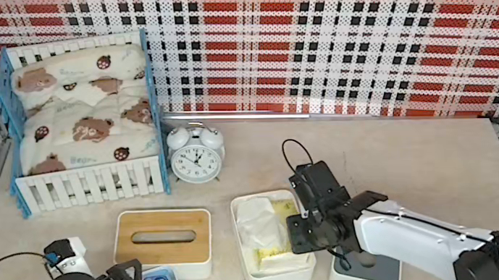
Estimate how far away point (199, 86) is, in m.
1.249
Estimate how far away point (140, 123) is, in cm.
110.3
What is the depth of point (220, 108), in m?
1.284
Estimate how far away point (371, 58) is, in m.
1.173
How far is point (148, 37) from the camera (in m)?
1.131
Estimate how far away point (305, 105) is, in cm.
127.7
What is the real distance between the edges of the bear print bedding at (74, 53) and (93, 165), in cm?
24.0
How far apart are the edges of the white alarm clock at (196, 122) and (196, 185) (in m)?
0.137
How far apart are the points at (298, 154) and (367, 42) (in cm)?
40.5
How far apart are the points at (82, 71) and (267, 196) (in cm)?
46.6
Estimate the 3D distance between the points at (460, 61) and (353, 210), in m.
0.638
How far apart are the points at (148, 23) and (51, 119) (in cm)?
28.6
